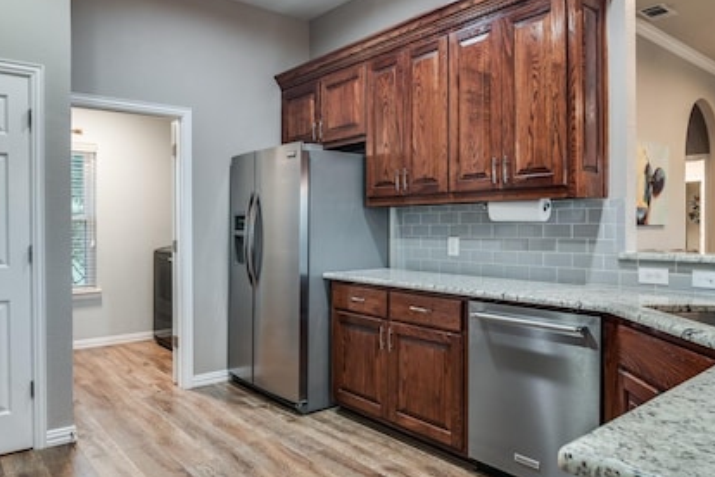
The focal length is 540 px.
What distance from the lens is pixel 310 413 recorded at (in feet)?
11.3

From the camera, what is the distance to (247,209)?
12.5 feet

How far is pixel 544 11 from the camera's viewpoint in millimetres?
2772

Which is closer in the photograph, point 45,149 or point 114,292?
point 45,149

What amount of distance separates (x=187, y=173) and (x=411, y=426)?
2297mm

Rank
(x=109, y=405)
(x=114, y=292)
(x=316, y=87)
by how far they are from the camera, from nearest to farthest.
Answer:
1. (x=109, y=405)
2. (x=316, y=87)
3. (x=114, y=292)

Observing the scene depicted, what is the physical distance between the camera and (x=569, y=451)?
2.62ft

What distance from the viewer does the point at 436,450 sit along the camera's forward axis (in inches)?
117

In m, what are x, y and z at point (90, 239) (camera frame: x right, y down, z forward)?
(-2.68, 0.01, 5.05)

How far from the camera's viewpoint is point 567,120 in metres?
2.71

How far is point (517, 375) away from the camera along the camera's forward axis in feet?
8.37

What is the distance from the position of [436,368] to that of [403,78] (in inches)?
69.3

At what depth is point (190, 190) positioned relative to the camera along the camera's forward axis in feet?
12.6

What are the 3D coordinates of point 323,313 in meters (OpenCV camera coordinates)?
(-0.24, 0.49, 3.50)

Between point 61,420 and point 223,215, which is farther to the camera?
point 223,215

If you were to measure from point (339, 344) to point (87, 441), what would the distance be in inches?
62.7

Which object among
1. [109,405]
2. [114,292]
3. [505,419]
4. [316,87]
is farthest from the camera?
[114,292]

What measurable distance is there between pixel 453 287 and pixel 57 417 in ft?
7.42

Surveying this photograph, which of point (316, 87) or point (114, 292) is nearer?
point (316, 87)

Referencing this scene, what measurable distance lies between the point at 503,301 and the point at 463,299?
8.6 inches

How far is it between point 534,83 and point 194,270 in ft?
8.38

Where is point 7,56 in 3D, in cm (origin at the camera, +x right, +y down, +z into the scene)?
(-182, -95, 255)

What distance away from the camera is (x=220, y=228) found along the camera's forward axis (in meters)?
4.01
